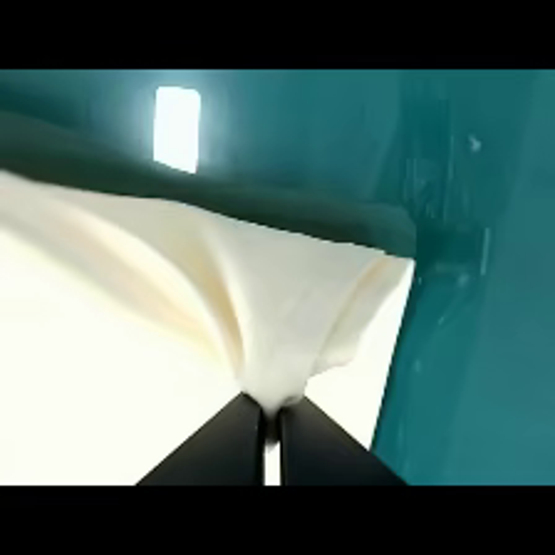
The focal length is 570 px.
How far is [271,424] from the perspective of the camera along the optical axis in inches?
5.93

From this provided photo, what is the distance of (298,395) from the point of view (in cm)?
15.1

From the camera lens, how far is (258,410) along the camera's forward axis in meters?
0.143

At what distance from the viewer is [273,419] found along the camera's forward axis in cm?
15.1

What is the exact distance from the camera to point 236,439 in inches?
4.88

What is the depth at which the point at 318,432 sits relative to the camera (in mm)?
127

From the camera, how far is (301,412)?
0.457 ft

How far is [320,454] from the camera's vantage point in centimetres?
11.6

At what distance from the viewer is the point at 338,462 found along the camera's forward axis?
0.112m
